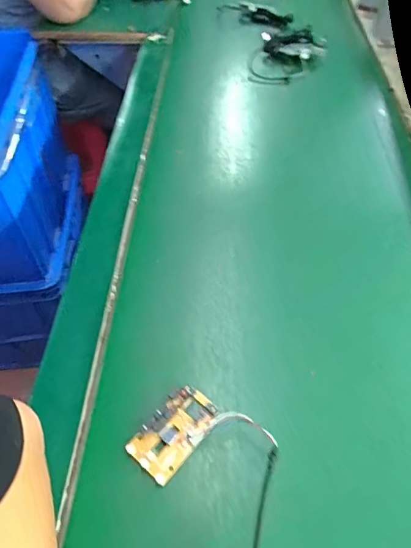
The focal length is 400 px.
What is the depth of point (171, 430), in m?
0.339
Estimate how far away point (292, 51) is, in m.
0.760
